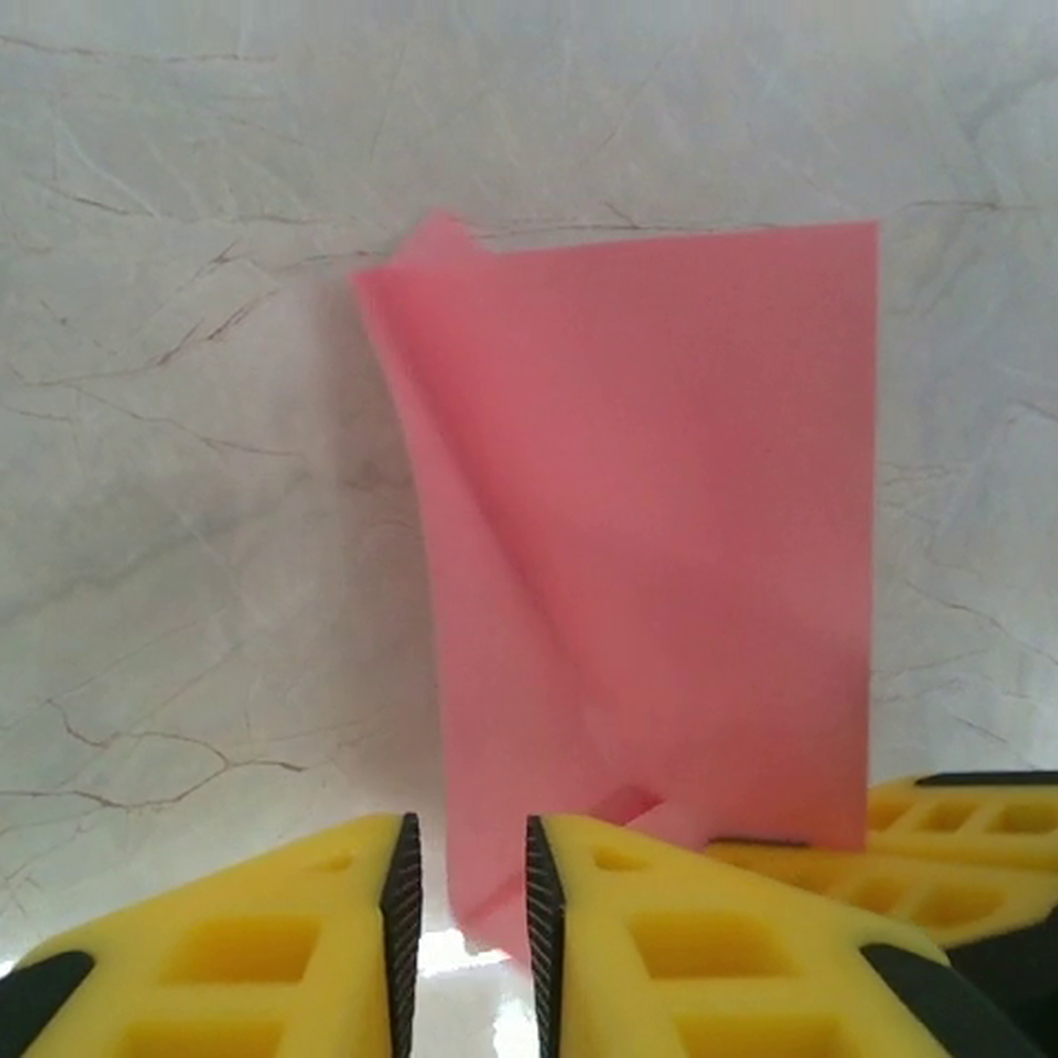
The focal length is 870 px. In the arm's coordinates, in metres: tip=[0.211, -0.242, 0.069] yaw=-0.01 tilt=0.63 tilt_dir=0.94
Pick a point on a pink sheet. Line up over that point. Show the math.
Pink sheet: pixel (618, 666)
Going straight down, the gripper lands at: (344, 761)
Offset right in the image: about 0.045 m
Offset up in the image: about 0.014 m
Image right, in the arm's axes = (cos(yaw), sin(yaw)) = (cos(-0.01), sin(-0.01)) = (1.000, -0.010)
Image up, in the arm's axes = (-sin(yaw), cos(yaw)) = (0.010, 1.000)
Move = offset right * image right + offset up * image up = 0.045 * (1.000, -0.010) + 0.014 * (0.010, 1.000) = (0.045, 0.014) m
Goal = tip + move = (0.211, -0.242) + (0.045, 0.014) = (0.256, -0.228) m
Distance to move = sqrt(0.045^2 + 0.014^2) = 0.047 m
Lined up before moving (within 0.02 m)? 0.047 >= 0.02, so no
